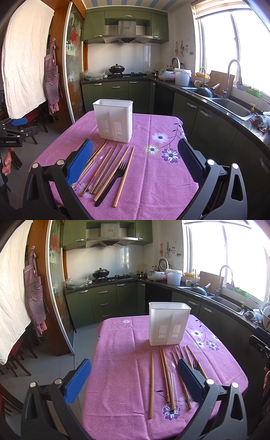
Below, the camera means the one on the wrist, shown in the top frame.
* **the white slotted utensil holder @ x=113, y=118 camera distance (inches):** 14
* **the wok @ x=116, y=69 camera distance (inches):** 73
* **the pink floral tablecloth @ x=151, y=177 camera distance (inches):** 10
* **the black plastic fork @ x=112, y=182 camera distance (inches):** 9
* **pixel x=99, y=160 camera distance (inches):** 12
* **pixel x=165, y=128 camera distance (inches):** 20
